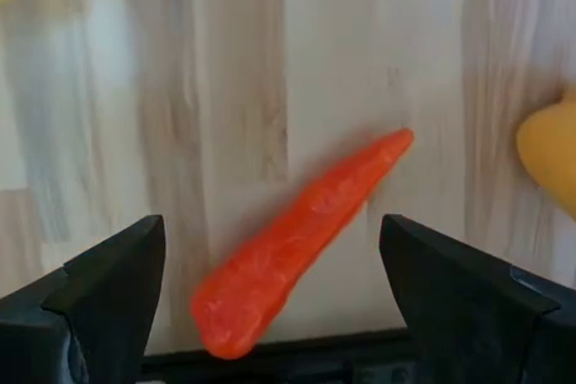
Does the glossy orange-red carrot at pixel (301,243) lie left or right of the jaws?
right

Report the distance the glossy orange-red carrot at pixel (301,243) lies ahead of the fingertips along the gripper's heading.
0.074 metres

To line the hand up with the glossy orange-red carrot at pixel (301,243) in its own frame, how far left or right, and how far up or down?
0.021 metres to the right and 0.046 metres down

